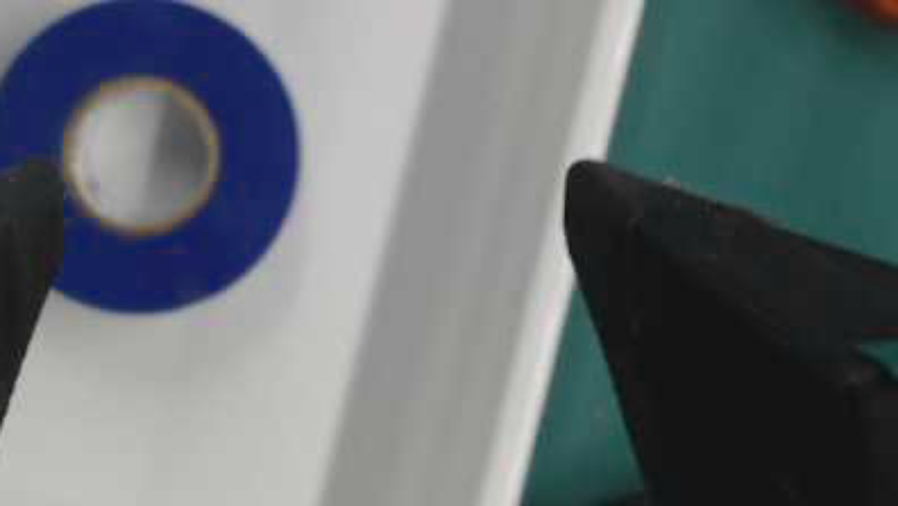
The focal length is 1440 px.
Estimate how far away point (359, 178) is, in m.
0.360
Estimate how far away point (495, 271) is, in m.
0.337
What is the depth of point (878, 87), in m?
0.357
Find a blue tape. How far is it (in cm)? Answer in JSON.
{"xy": [243, 175], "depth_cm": 33.9}
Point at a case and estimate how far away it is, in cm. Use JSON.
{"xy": [590, 55], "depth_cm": 32.1}
